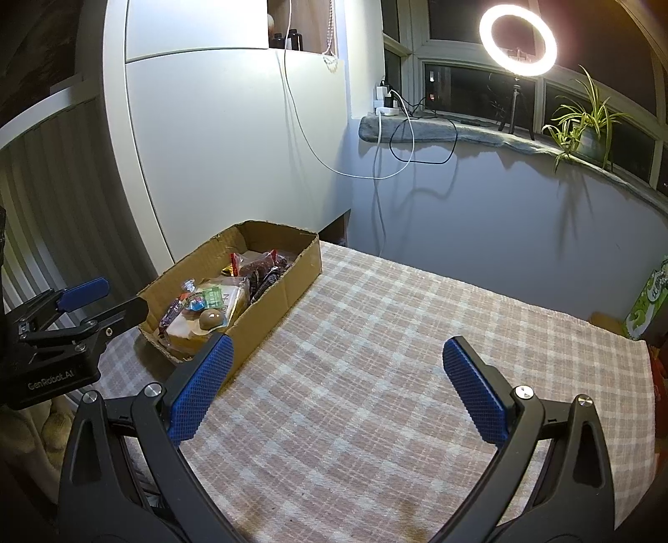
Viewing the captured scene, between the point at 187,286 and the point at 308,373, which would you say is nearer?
the point at 308,373

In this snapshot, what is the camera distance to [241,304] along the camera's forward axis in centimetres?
30.4

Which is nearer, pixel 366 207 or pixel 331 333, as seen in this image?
pixel 331 333

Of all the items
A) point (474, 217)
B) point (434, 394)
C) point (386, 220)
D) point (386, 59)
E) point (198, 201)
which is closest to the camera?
point (434, 394)

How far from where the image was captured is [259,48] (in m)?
0.372

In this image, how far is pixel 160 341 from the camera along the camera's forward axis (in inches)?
10.34

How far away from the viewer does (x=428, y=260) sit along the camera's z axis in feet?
2.739

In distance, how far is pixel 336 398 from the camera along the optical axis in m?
0.230

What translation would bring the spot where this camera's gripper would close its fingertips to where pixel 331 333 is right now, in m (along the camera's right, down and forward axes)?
(-0.007, 0.047, 0.170)

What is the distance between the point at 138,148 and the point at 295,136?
376 mm

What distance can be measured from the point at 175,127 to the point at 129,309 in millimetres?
337

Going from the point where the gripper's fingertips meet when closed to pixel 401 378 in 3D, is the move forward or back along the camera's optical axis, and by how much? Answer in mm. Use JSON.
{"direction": "forward", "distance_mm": 115}

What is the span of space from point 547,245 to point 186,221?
892mm

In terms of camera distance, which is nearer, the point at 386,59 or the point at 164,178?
the point at 164,178

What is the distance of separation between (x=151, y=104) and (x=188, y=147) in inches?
4.26

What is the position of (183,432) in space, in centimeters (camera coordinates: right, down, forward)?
(-4.8, 5.4, 5.8)

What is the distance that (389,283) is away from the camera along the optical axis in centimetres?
36.6

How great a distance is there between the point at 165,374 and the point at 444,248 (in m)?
0.793

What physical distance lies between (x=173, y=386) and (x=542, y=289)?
2.972ft

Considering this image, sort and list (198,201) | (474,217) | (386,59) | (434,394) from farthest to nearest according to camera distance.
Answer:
1. (386,59)
2. (474,217)
3. (198,201)
4. (434,394)

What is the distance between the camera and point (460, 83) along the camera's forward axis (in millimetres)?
1009

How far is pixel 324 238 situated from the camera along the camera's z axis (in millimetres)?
915

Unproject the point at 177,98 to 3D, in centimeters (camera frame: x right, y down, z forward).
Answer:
(-25.5, -26.6, 29.0)

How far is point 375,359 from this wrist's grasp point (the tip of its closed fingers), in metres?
0.159

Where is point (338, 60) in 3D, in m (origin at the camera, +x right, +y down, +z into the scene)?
(0.007, -0.593, 0.577)

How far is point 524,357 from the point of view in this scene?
0.772 feet

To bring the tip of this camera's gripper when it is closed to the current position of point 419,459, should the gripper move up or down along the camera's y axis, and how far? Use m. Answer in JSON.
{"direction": "down", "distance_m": 0.135}
